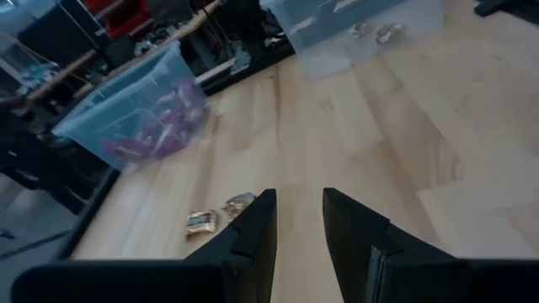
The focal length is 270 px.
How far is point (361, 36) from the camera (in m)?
0.422
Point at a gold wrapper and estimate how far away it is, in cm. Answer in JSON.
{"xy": [200, 220], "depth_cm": 34.2}
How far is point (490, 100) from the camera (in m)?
0.271
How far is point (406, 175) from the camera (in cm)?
25.8
